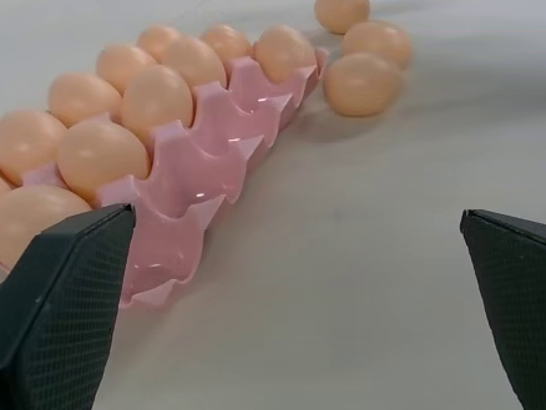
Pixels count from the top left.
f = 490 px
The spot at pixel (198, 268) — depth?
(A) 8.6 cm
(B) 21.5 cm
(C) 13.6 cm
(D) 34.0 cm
B

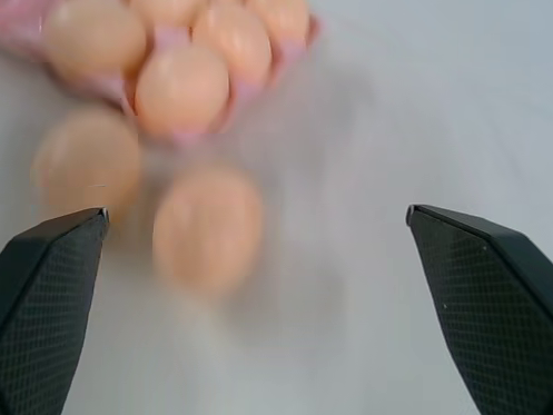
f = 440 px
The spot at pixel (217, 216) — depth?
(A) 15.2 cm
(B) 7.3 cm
A

